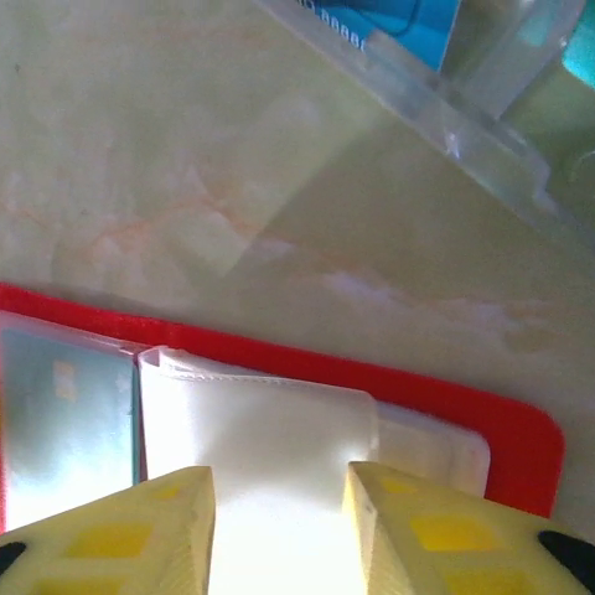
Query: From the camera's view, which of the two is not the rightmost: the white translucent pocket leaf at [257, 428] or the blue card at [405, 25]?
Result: the white translucent pocket leaf
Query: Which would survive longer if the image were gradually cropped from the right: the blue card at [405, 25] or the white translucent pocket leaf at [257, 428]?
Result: the white translucent pocket leaf
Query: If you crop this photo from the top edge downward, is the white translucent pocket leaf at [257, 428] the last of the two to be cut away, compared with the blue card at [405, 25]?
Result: yes
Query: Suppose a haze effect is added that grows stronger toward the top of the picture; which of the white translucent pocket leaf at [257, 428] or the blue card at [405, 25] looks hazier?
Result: the blue card
